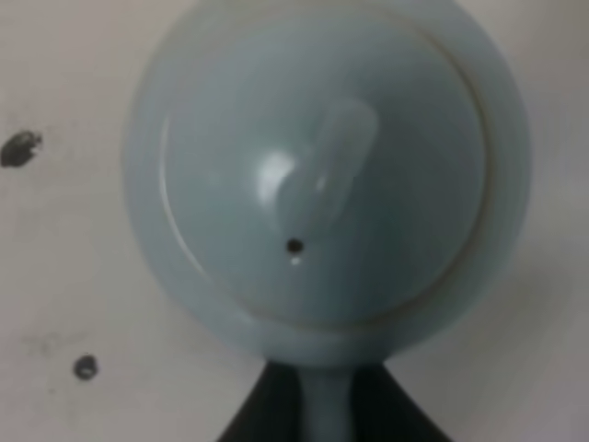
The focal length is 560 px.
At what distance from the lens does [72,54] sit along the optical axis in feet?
0.619

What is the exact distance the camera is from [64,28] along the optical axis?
18.7 cm

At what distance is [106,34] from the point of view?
0.626 ft

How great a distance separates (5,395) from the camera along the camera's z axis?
0.206 meters

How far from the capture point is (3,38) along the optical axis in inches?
7.14

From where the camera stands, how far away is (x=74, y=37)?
18.8cm

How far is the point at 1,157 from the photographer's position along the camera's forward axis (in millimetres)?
190

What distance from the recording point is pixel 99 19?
0.189 metres
